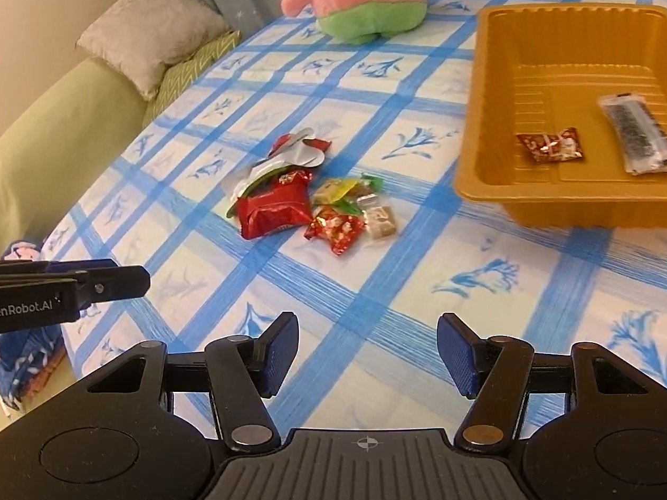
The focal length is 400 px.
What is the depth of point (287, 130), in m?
0.450
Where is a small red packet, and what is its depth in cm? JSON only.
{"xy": [340, 229], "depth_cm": 30.4}
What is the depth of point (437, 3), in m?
0.585
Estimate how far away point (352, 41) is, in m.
0.543
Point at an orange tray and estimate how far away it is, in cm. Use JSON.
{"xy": [545, 63], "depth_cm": 37.0}
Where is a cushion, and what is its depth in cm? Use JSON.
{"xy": [158, 25], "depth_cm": 111.5}
